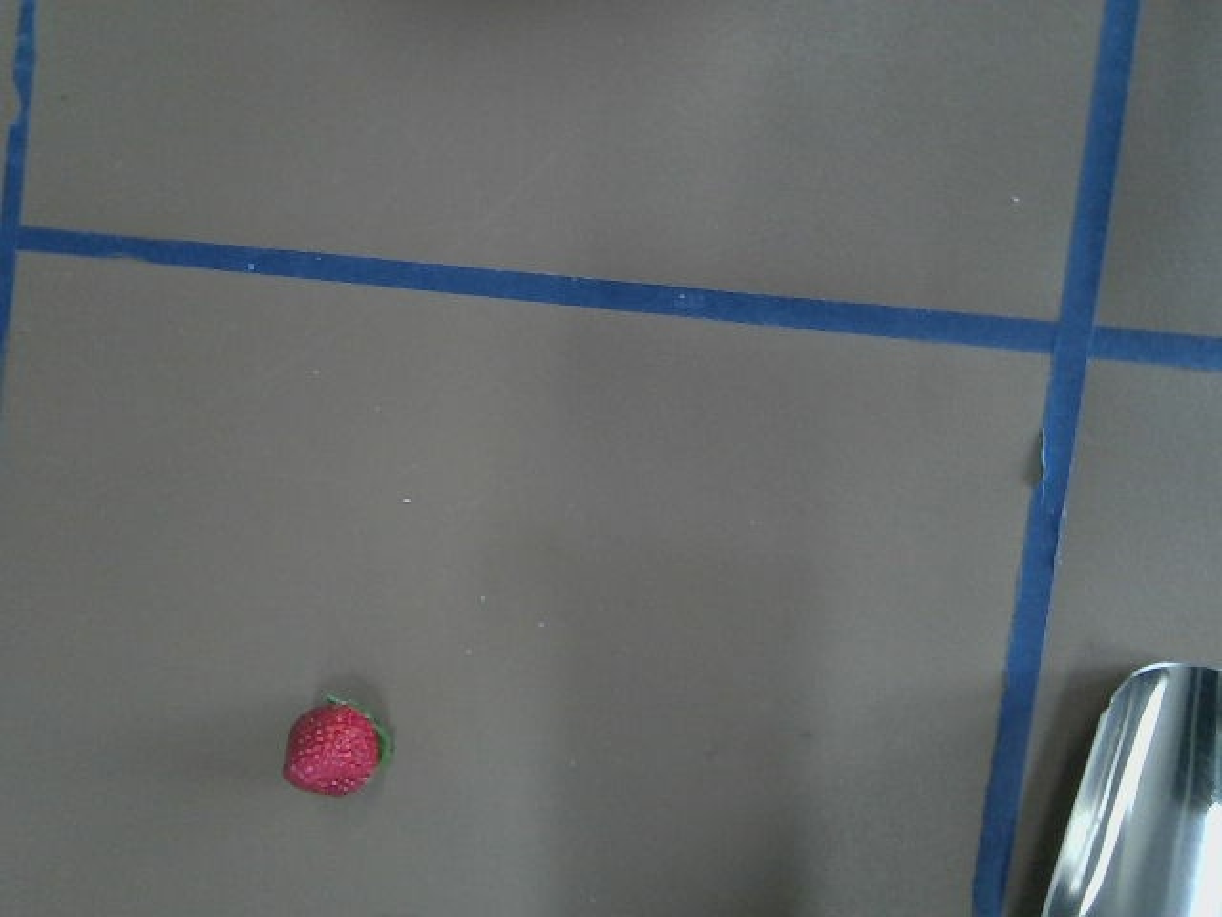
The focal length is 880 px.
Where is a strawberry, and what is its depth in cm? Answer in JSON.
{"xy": [337, 749], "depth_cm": 30.1}
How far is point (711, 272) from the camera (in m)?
0.294
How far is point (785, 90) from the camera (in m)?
0.287
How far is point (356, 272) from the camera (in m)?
0.322
